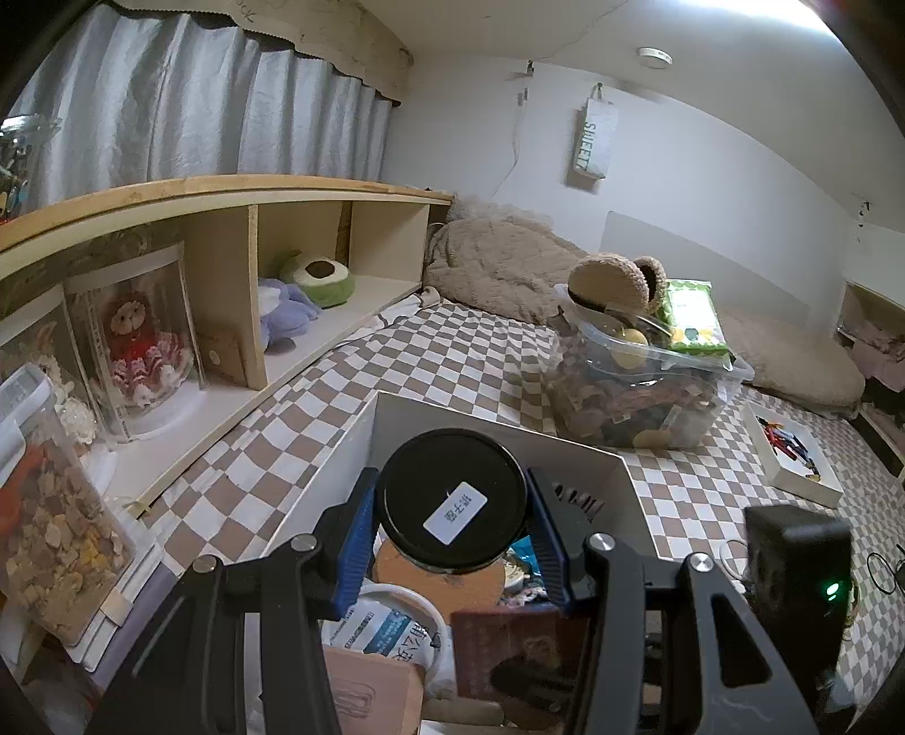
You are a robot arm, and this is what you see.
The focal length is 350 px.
<question>Determine the physical width of the black lid. Round it.</question>
<answer>5 cm</answer>
<question>Give the depth of the black lid relative to the camera. Round it.</question>
<answer>11 cm</answer>
